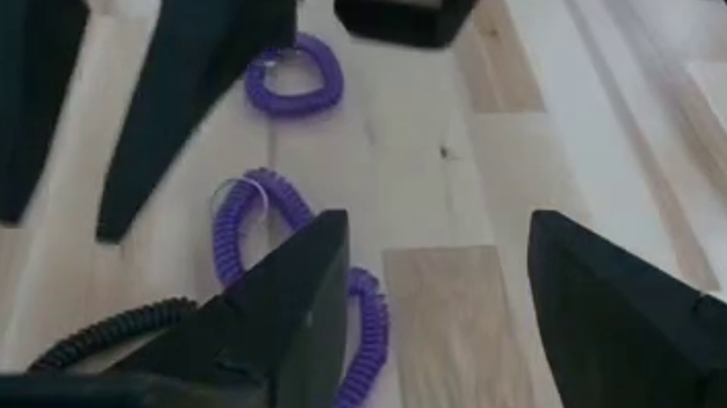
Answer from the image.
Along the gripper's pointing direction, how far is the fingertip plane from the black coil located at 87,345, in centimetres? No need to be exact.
Still 8 cm.

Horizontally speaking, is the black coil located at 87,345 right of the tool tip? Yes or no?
no

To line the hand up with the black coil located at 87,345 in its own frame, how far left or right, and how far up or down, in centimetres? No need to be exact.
Shift 11 cm left and 9 cm down.

